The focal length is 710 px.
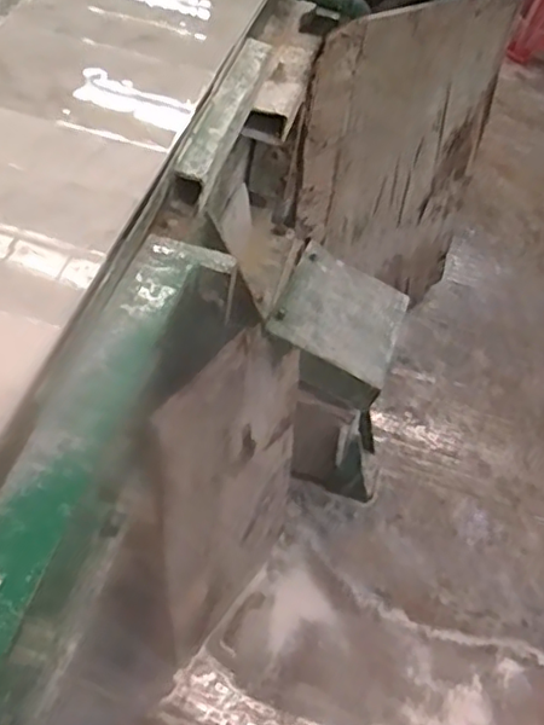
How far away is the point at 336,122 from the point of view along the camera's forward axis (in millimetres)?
1228

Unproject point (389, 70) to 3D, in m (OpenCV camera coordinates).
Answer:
(0.206, -0.509, 1.229)

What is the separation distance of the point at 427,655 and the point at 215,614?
0.38 m

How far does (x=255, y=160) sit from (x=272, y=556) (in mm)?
708

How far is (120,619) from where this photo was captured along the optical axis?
1142 millimetres

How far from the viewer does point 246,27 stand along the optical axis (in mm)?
1017

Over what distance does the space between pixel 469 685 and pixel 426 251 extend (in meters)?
0.91

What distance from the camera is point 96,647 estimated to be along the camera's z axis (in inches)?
44.31

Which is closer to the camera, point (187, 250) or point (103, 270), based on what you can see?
point (103, 270)

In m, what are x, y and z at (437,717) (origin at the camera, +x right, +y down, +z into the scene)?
(0.267, 0.575, 1.184)

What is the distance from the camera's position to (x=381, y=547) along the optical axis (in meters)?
1.35

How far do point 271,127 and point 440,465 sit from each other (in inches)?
31.52

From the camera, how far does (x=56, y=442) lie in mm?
581

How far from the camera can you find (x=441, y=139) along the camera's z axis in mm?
1443

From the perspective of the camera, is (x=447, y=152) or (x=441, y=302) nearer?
(x=447, y=152)

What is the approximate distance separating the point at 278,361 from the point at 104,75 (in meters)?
0.43

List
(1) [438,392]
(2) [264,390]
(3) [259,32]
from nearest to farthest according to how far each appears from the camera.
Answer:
(2) [264,390] → (3) [259,32] → (1) [438,392]

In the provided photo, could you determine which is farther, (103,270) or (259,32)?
(259,32)

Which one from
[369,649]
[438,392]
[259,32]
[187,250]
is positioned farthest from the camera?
[438,392]

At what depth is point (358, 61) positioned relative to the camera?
1.17 metres

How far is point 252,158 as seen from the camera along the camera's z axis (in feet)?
4.02

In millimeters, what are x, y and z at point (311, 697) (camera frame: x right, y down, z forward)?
(62, 535, 1160)

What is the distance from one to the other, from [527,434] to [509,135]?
4.085ft
